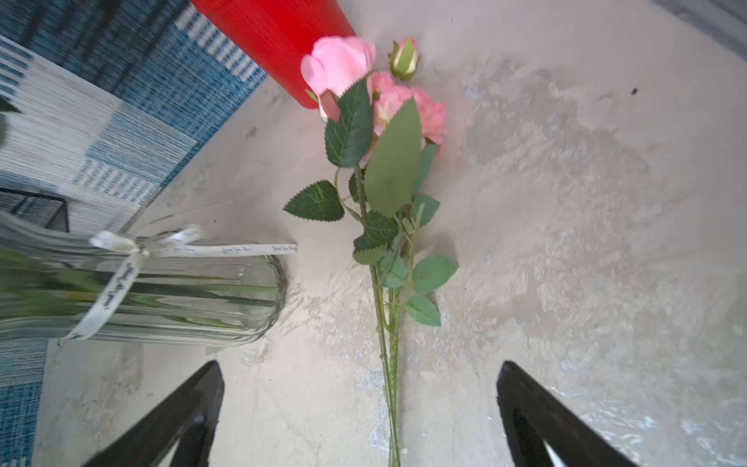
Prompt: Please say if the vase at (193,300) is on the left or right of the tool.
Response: Left.

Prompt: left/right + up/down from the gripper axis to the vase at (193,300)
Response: 14.8 cm left / 5.7 cm down.

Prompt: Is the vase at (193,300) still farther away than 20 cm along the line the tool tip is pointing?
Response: No.

